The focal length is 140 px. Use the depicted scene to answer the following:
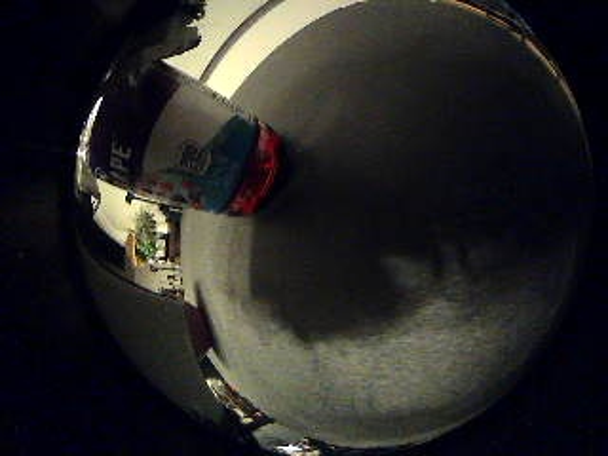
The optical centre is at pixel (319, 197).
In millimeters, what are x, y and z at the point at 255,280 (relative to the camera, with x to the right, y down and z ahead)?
(-53, 63, 84)

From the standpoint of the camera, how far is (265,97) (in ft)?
0.533

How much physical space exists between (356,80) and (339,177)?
76mm

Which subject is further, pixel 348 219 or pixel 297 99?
pixel 297 99

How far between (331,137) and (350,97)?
1.30 inches

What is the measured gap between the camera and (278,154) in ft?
0.317

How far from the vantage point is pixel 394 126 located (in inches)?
2.57

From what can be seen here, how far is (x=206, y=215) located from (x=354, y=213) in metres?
0.233

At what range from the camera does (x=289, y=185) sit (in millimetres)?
91

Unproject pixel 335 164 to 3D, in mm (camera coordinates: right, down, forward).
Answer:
(3, -15, 77)

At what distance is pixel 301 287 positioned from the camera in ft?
0.216

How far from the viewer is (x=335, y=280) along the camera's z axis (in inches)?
2.31

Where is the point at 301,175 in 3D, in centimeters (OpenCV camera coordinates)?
(-1.8, -1.0, 8.8)

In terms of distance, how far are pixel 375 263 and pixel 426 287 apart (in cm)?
2.2

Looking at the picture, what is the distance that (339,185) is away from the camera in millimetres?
72

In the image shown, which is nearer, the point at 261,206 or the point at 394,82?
the point at 394,82

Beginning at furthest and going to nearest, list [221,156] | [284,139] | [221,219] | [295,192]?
[221,219] > [284,139] > [295,192] > [221,156]

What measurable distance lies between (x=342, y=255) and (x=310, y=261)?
0.061 ft

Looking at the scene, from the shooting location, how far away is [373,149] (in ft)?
0.222

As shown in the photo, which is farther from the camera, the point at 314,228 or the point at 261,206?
the point at 261,206

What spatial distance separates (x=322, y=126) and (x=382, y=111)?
4.0 cm

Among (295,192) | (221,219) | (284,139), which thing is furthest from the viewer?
(221,219)

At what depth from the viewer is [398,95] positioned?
69mm
